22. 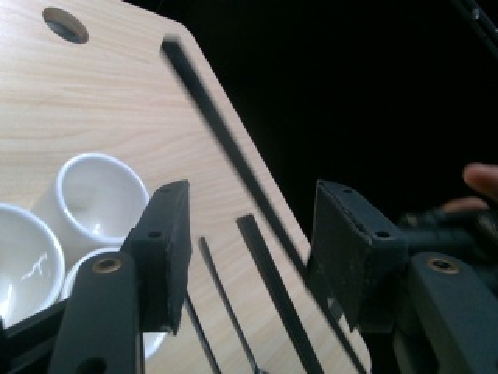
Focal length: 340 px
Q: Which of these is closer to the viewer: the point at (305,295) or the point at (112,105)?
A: point at (112,105)
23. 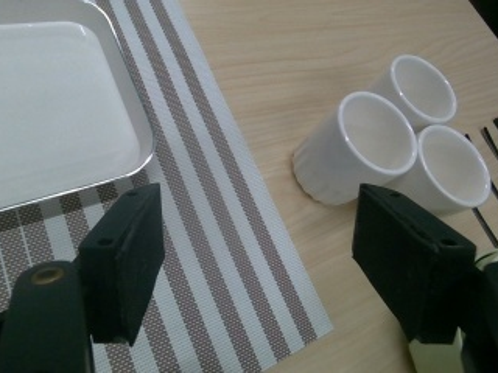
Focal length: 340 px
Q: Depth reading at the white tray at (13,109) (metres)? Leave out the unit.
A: 0.207
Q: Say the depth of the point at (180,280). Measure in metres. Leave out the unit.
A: 0.209
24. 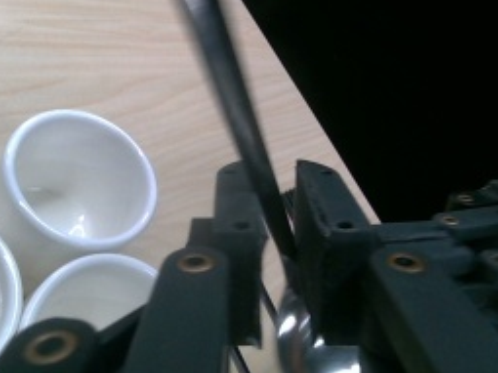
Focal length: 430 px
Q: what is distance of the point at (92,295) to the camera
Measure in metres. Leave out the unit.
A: 0.164
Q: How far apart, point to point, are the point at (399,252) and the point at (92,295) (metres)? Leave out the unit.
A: 0.128
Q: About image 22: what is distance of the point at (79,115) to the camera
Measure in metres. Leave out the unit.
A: 0.305
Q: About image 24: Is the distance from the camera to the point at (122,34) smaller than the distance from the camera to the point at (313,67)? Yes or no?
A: Yes
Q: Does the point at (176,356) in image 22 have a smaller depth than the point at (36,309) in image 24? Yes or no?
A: No
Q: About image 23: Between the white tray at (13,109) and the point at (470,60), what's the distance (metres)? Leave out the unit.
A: 0.519
